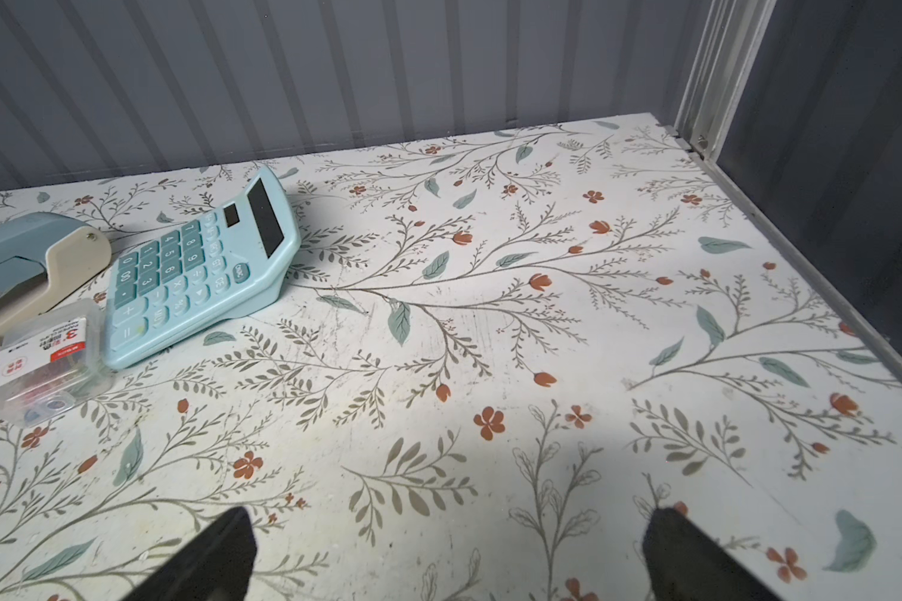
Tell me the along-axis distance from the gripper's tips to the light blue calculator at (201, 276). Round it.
0.19 m forward.

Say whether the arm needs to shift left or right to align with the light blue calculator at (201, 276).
That's left.

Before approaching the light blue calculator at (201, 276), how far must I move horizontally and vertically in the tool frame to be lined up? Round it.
The gripper should go 0.18 m left and 0.02 m down.

